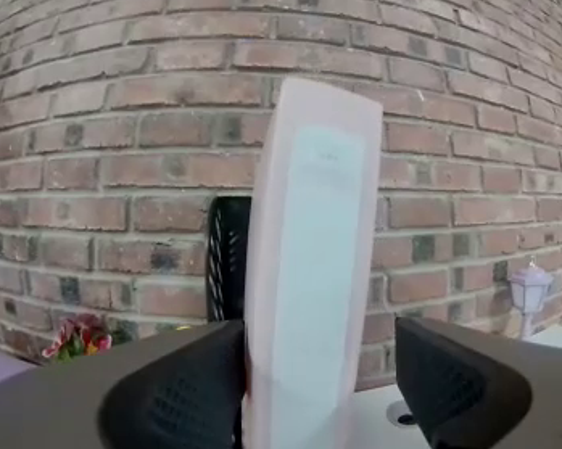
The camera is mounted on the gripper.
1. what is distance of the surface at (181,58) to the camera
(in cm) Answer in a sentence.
The depth of the surface at (181,58) is 31.8 centimetres.
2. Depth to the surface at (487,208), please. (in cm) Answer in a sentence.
From the viewpoint of this photo, the surface at (487,208) is 33.3 centimetres away.
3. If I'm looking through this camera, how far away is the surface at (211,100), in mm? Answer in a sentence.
The surface at (211,100) appears at a camera distance of 322 millimetres.
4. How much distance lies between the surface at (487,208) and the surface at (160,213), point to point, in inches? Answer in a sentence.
distance from the surface at (487,208) to the surface at (160,213) is roughly 20.8 inches
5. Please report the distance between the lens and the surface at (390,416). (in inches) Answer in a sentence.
The surface at (390,416) is at a depth of 11.0 inches.
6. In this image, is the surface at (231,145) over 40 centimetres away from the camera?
No.
